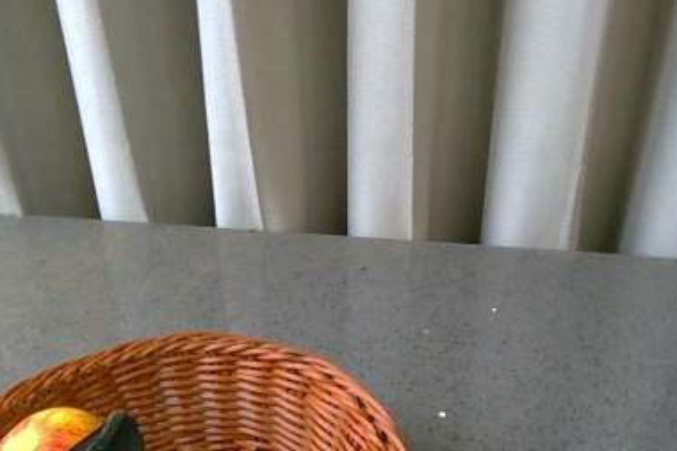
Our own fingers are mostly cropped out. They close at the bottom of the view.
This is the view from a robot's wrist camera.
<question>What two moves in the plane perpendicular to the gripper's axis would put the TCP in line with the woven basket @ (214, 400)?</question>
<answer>It's 9.3 cm to the left and 19.5 cm down.</answer>
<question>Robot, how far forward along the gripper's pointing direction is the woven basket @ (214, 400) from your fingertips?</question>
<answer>The woven basket: 25.0 cm.</answer>
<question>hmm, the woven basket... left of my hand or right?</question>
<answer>Left for the woven basket.</answer>
